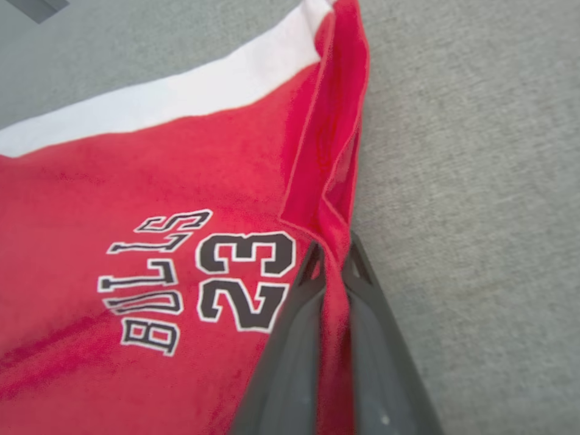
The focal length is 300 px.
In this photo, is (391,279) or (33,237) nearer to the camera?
(391,279)

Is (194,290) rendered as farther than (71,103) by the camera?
No

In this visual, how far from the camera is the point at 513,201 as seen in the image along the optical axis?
0.084m

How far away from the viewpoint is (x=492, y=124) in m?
0.092

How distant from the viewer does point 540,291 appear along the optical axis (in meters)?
0.077

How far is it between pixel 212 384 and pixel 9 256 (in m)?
0.107

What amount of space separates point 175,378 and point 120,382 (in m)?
0.021

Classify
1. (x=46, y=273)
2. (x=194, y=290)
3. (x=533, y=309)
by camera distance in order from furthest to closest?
1. (x=46, y=273)
2. (x=194, y=290)
3. (x=533, y=309)

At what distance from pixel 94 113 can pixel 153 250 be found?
0.093 metres

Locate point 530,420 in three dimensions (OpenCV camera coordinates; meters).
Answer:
(0.063, 0.054, 0.071)

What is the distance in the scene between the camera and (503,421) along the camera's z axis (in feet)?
0.239

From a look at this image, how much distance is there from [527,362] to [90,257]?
0.146 metres

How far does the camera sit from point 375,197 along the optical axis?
0.323 ft

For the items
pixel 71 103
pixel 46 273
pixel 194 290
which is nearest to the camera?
pixel 194 290

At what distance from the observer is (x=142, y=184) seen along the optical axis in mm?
122

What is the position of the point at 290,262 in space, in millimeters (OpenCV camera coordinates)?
(0, 14, 93)

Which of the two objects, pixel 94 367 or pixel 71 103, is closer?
pixel 94 367

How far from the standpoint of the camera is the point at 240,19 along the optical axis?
0.144 m

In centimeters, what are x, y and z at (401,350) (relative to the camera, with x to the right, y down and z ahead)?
(2.3, 2.7, 6.0)

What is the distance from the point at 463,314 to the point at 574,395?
0.034m

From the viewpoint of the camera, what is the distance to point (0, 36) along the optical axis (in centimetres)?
25.4

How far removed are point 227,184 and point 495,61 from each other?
0.104 m

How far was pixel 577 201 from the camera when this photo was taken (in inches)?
3.09
